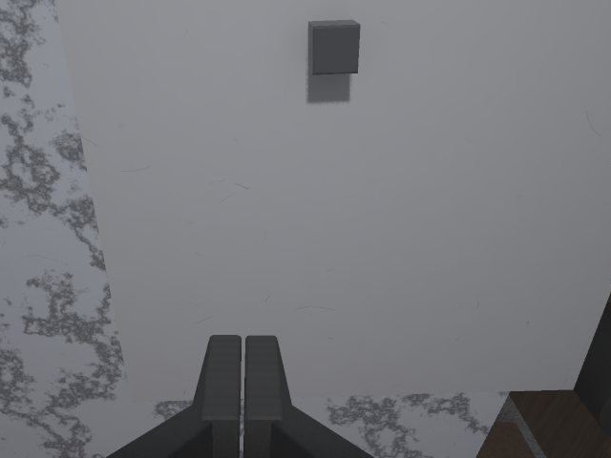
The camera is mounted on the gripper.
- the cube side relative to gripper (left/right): Right.
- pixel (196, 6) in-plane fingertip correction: Left 31 mm, up 89 mm.
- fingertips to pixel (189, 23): 258 mm.
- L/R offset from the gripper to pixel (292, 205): Right 34 mm.
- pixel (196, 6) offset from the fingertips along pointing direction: 242 mm.
